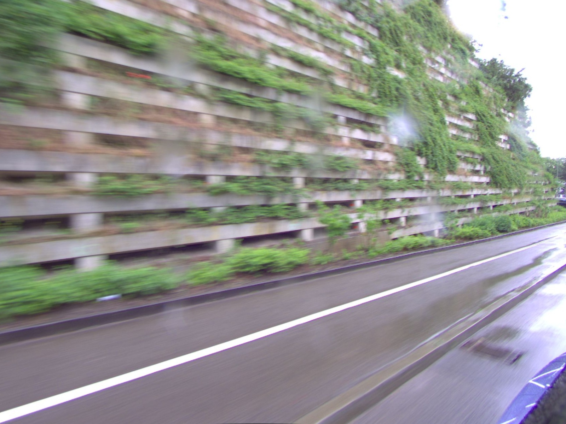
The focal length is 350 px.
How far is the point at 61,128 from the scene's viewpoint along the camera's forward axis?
4.90 m

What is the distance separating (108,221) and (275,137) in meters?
4.11

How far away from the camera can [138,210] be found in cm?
565

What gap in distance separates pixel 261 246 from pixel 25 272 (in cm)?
401

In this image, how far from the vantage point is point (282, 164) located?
25.6ft

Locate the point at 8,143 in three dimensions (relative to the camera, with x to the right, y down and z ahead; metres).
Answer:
(-3.56, -0.85, 4.30)

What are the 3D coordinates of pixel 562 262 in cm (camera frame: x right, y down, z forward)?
(658, 115, 881)

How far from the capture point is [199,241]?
21.0 feet

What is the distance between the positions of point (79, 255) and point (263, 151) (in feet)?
14.4

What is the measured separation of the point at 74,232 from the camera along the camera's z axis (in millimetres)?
4863

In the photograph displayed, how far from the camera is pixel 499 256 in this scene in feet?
31.1

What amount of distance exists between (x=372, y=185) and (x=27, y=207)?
8.57 m

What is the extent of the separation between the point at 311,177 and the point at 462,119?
13572 millimetres

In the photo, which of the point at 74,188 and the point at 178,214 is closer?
the point at 74,188

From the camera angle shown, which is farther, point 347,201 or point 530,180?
point 530,180

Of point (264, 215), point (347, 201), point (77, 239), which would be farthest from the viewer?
point (347, 201)

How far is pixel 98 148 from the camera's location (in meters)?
5.21

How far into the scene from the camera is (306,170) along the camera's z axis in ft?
28.1

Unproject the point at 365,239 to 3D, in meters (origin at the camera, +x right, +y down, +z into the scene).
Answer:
(2.21, 0.72, 9.67)

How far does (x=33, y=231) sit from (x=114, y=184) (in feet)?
4.02

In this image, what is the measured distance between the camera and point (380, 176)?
11057mm

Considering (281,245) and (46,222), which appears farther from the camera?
(281,245)

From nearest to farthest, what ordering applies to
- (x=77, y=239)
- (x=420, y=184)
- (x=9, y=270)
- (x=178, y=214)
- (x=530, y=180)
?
(x=9, y=270) → (x=77, y=239) → (x=178, y=214) → (x=420, y=184) → (x=530, y=180)
